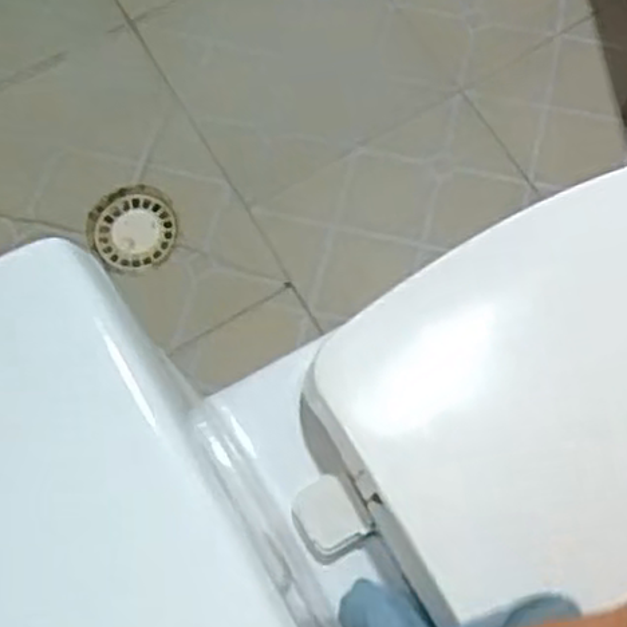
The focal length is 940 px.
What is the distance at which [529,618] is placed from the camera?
1.599ft

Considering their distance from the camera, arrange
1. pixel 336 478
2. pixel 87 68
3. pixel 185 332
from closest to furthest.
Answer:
pixel 336 478 → pixel 185 332 → pixel 87 68

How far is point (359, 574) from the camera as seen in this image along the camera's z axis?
0.567 metres

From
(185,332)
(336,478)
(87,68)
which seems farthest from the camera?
(87,68)

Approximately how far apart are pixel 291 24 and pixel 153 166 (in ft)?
0.806

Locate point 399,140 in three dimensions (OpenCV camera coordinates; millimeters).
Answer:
(100, -201, 1065)

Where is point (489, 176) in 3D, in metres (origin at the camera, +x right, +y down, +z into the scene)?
(0.197, -0.154, 1.029)

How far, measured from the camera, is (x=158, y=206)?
42.04 inches

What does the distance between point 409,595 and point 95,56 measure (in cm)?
79.4

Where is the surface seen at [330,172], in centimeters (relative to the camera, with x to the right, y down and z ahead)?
(1.9, -16.1, 104.8)

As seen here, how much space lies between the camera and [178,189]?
1.066 metres

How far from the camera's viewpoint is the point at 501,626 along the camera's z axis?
0.492 m

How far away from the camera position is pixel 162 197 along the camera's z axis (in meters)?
1.067

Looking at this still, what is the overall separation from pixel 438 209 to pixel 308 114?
7.58 inches

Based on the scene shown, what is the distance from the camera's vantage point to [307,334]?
100.4 centimetres

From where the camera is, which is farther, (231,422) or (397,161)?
(397,161)

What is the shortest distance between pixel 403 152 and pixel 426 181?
2.08 inches

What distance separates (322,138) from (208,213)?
15.7 cm

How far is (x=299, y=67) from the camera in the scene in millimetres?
1105

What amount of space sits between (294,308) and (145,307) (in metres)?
0.159

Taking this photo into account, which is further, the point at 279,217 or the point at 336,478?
the point at 279,217

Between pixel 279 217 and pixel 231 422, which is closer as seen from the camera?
pixel 231 422

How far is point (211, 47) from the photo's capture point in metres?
1.110
